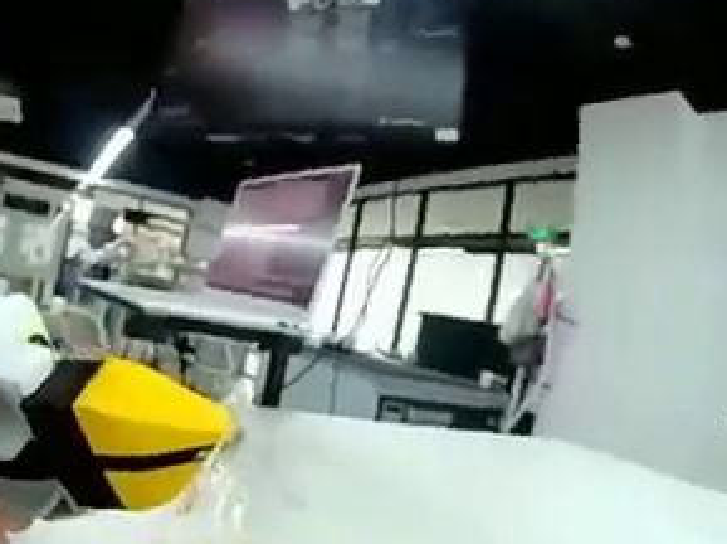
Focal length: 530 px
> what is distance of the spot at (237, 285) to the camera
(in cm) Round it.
90 cm
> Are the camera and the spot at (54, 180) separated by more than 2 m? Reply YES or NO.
YES
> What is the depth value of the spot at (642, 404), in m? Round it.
2.53 m
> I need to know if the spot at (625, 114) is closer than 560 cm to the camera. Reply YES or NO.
YES
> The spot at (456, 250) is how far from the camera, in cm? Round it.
467 cm
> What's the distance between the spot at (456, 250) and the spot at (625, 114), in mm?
2083 mm
